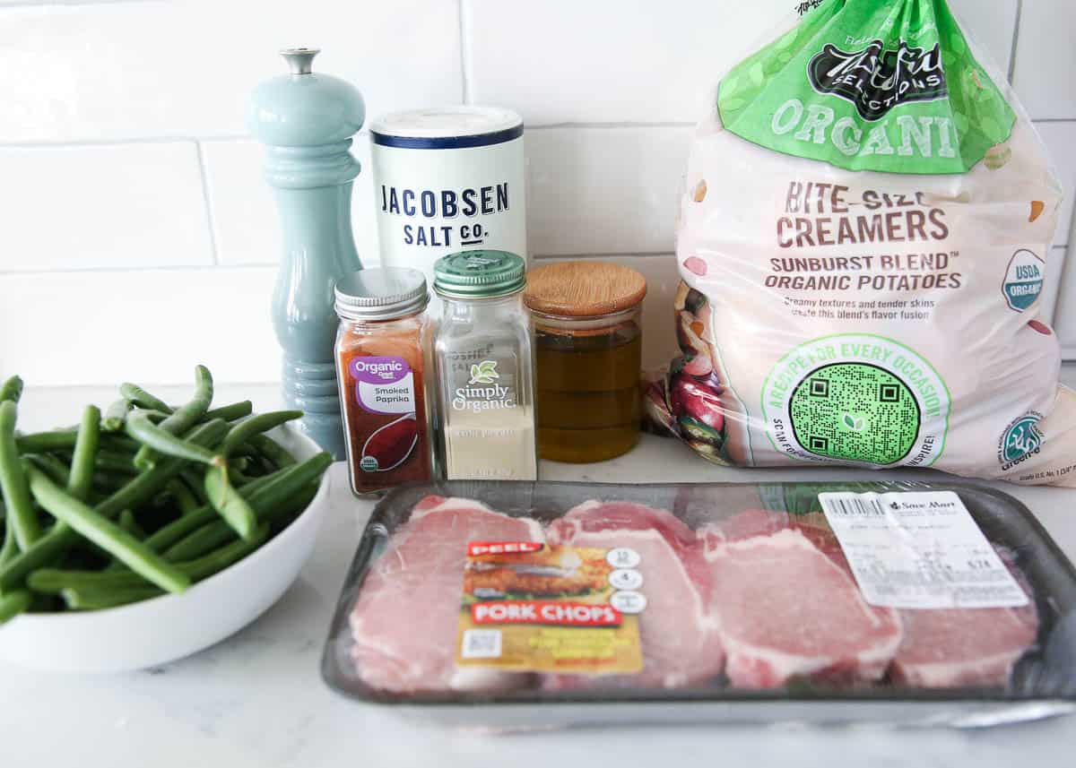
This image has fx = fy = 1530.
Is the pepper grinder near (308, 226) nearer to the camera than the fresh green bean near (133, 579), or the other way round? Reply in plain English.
Between the fresh green bean near (133, 579) and the pepper grinder near (308, 226), the one closer to the camera is the fresh green bean.
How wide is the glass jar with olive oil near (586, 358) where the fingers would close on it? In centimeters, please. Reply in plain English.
To fit around the glass jar with olive oil near (586, 358), the fingers should spread 5.5 cm.
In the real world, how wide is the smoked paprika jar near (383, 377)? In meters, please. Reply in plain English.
The physical width of the smoked paprika jar near (383, 377) comes out to 0.043 m.
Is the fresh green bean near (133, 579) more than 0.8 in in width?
no
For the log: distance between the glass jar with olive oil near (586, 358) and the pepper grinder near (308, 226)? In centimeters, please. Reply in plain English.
The segment joining the glass jar with olive oil near (586, 358) and the pepper grinder near (308, 226) has a length of 16.1 cm.
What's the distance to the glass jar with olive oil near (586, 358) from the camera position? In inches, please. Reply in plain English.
Relative to the camera, the glass jar with olive oil near (586, 358) sits at a depth of 31.8 in.
